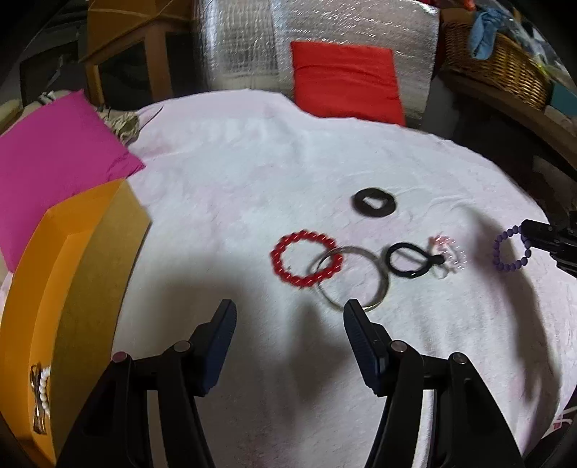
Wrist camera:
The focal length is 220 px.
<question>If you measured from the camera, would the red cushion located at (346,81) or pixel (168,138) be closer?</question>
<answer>That would be pixel (168,138).</answer>
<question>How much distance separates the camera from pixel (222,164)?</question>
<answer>Looks like 32.2 centimeters.</answer>
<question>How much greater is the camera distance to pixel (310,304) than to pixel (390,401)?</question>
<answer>Depth difference is 11.5 centimeters.</answer>
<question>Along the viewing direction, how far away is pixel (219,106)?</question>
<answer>I'd estimate 44.5 centimeters.</answer>
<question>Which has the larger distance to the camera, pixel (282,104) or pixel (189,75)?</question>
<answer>pixel (189,75)</answer>
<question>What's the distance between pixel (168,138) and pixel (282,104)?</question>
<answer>They're about 28.8 centimeters apart.</answer>
